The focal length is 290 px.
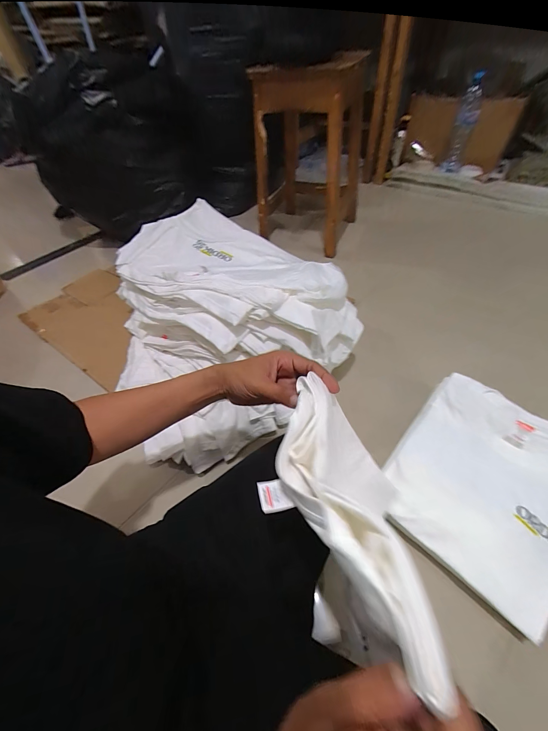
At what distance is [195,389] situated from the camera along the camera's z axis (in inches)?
16.19

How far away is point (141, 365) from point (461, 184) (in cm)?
143.9

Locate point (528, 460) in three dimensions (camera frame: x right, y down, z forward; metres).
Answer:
(0.447, 0.166, 0.514)

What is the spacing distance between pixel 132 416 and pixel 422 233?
4.081 feet

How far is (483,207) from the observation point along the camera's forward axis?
1.17 metres

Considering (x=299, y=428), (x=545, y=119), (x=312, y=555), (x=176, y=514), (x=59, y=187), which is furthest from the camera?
(x=545, y=119)

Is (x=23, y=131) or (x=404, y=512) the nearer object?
(x=404, y=512)

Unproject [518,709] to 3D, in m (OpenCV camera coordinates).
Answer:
(0.335, 0.472, 0.401)

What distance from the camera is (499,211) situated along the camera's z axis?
1136 millimetres

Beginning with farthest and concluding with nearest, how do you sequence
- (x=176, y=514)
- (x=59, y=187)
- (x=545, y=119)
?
(x=545, y=119) → (x=59, y=187) → (x=176, y=514)

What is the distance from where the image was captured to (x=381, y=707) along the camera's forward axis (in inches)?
6.61

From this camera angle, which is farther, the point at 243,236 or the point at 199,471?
the point at 243,236

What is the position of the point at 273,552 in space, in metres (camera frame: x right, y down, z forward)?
(0.000, 0.272, 0.427)

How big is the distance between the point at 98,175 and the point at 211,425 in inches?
36.31

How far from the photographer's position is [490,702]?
16.12 inches

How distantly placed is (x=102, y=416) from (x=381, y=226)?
46.50 inches

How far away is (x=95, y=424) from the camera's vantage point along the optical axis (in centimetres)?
40.3

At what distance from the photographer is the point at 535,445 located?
52.2 cm

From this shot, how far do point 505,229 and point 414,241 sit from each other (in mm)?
318

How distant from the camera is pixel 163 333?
0.77 meters

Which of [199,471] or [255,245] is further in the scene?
[255,245]

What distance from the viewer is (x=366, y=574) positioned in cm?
19.3

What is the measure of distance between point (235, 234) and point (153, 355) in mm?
410
